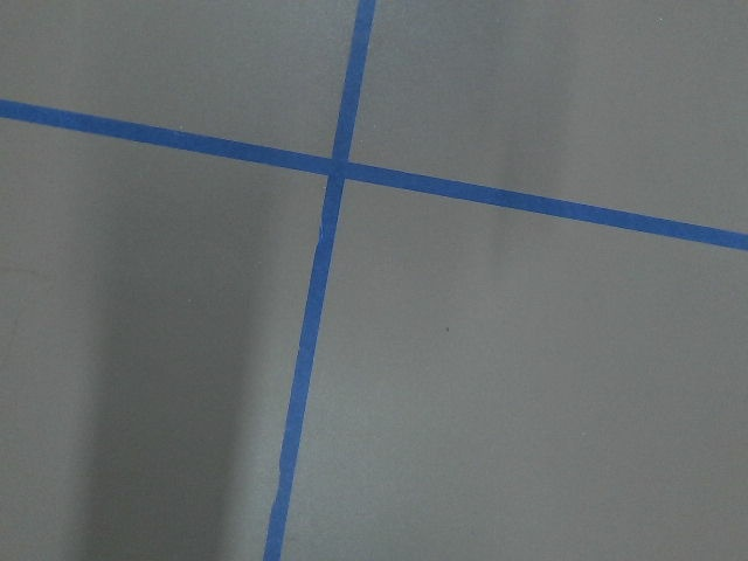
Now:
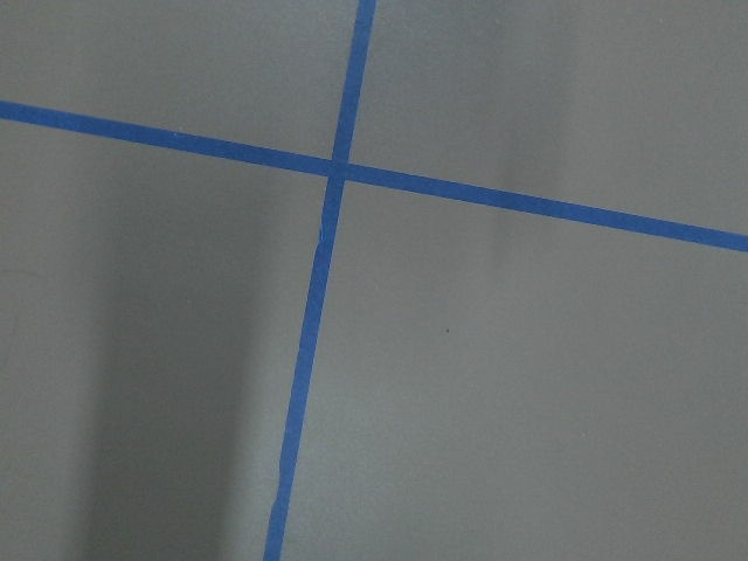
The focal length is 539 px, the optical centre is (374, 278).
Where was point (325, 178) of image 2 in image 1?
[325, 177]
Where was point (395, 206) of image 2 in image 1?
[395, 205]
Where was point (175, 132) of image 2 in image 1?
[176, 131]
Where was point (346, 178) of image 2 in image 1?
[346, 176]
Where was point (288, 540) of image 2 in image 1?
[288, 539]
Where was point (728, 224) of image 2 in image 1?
[729, 223]
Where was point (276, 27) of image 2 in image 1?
[276, 26]
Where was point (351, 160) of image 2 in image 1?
[351, 159]
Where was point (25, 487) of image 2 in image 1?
[25, 486]
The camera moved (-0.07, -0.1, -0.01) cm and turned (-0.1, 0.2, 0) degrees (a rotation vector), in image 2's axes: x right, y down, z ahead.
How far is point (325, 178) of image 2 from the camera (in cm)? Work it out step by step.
Match in image 1: (325, 177)
Lens distortion: small
With the camera's turn undone = (325, 177) rotated by (0.1, -0.2, 0) degrees = (323, 176)
Disparity in x = 323 - 325 = -2 px, too small to triangulate
Depth ≈ 31.9 cm
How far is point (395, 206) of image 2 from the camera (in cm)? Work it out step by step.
Match in image 1: (395, 205)
Lens distortion: small
With the camera's turn undone = (395, 205) rotated by (0.1, -0.2, 0) degrees = (393, 204)
Disparity in x = 393 - 395 = -2 px, too small to triangulate
Depth ≈ 32.3 cm
